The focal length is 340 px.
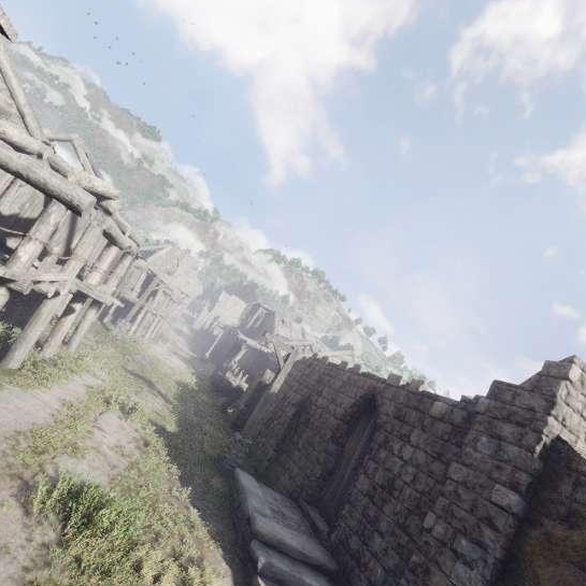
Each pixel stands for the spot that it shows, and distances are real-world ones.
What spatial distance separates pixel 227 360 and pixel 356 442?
69.0ft

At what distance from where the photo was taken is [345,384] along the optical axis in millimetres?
12582

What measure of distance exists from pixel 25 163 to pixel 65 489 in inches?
267

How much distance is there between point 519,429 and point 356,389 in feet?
18.5

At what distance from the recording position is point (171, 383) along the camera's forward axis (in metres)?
18.6

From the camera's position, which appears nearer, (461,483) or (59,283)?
(461,483)

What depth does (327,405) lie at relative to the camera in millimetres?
12822

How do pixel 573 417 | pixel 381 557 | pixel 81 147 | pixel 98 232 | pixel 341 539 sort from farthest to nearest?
1. pixel 81 147
2. pixel 98 232
3. pixel 341 539
4. pixel 381 557
5. pixel 573 417

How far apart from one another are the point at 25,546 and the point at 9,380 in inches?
195

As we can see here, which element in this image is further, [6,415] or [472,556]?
[6,415]

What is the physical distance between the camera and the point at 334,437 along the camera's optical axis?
11.5 m

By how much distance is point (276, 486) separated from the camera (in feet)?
40.9

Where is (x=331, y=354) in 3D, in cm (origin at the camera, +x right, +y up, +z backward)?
(278, -454, -2615)

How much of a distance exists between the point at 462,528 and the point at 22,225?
13270mm

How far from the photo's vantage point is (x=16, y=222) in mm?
9548

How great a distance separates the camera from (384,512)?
27.3 feet

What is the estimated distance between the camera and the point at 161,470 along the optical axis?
8557 millimetres

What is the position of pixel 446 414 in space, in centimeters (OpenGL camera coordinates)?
(359, -285, -846)

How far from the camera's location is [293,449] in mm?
12974

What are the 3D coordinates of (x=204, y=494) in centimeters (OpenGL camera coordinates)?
(-237, -530, -915)

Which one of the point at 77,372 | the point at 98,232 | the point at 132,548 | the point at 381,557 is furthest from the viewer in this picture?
the point at 77,372

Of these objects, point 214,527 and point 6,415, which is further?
point 214,527

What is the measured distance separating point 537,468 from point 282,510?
653 cm
